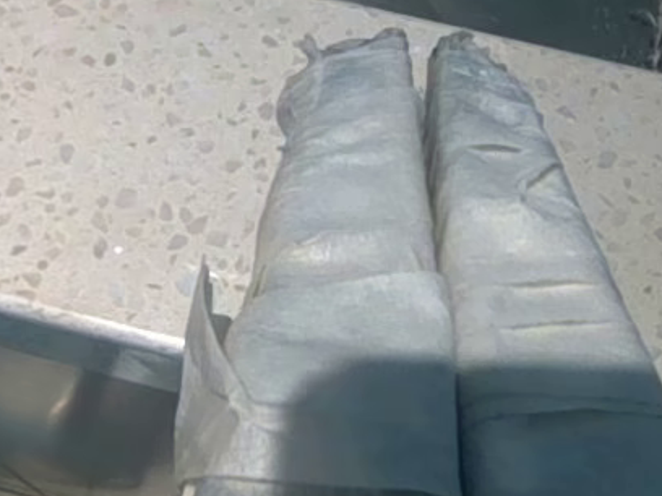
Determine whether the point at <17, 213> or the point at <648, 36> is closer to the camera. point at <17, 213>
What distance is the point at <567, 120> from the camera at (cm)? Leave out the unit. 23.4
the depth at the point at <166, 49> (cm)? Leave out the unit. 23.7
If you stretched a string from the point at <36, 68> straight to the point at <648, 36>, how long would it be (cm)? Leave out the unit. 31.1
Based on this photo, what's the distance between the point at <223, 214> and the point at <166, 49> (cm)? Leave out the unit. 4.3
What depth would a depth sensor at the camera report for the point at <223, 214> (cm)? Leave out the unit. 22.6
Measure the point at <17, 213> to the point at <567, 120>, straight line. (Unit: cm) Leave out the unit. 12.3
